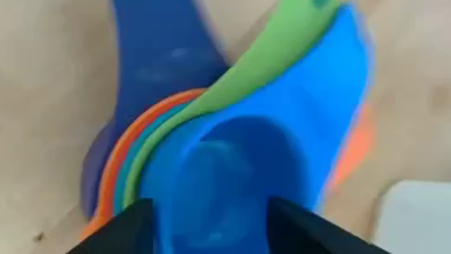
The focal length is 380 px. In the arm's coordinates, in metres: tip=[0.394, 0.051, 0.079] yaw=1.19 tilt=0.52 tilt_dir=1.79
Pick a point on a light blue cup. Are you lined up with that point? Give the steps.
Light blue cup: at (230, 193)
Going straight down, the gripper lands at: (178, 203)
Gap right in the image ≈ 0.019 m
Gap up in the image ≈ 0.002 m
Image right, in the arm's axes = (cos(yaw), sin(yaw)) = (cos(1.19), sin(1.19)) = (0.372, 0.928)
Image up, in the arm's axes = (-sin(yaw), cos(yaw)) = (-0.928, 0.372)
Move = gap right * image right + gap up * image up = 0.019 * (0.372, 0.928) + 0.002 * (-0.928, 0.372) = (0.005, 0.018) m
Goal = tip + move = (0.394, 0.051) + (0.005, 0.018) = (0.399, 0.069) m
Distance to move = sqrt(0.005^2 + 0.018^2) = 0.019 m
Lined up (within 0.02 m)? 0.019 < 0.02, so yes
